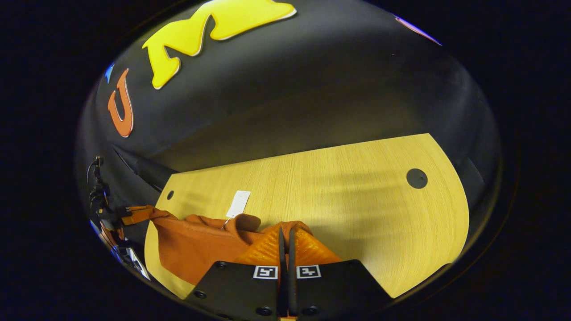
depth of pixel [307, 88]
about 19.0 cm
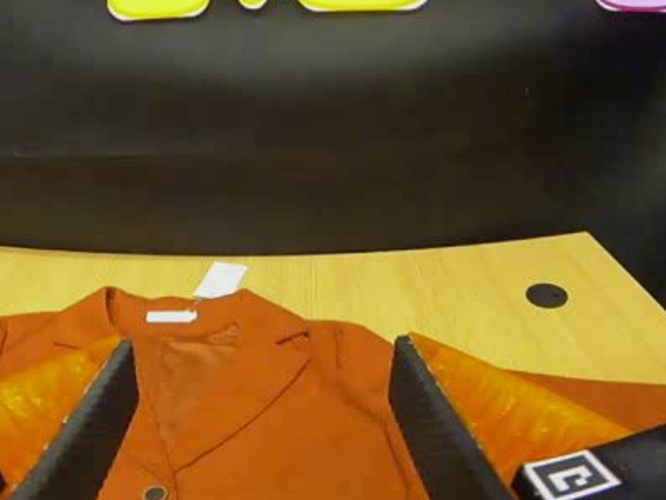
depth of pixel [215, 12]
about 48.0 cm
